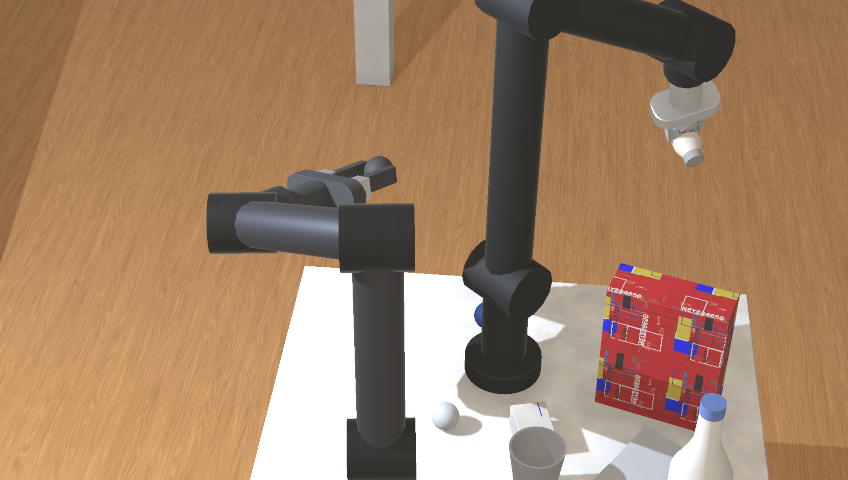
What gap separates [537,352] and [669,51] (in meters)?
0.49

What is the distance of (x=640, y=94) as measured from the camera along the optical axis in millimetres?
3984

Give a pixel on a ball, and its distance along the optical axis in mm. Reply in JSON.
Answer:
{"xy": [445, 416], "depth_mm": 2018}

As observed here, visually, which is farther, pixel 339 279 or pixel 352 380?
pixel 339 279

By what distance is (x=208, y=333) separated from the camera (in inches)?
126.53

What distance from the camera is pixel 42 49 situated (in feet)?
13.66

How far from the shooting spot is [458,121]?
387.8 cm

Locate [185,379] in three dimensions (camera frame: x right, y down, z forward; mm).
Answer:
(-514, 300, 3099)

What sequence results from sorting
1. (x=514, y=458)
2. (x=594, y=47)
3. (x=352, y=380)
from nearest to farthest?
(x=514, y=458), (x=352, y=380), (x=594, y=47)

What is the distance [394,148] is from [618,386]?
1819mm

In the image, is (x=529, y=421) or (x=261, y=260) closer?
(x=529, y=421)

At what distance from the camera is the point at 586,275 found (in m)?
3.37

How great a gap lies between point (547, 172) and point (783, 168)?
2.002ft

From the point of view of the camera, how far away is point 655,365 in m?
2.00

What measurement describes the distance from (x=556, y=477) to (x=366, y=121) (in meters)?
2.10

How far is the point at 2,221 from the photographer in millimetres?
3530

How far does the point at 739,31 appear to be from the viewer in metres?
4.25

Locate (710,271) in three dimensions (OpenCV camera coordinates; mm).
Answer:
(674, 74, 3387)
